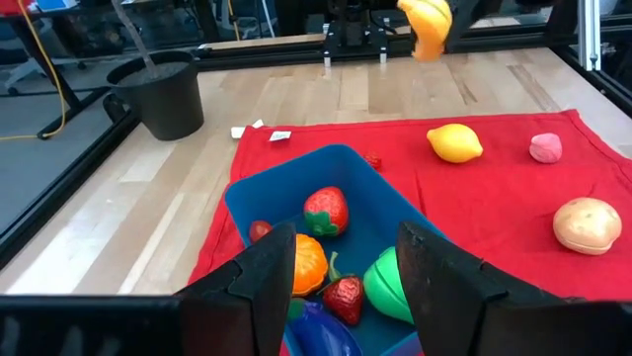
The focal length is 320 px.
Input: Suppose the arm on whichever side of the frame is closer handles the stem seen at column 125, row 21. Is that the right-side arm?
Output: no
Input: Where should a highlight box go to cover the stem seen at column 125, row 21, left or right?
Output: left
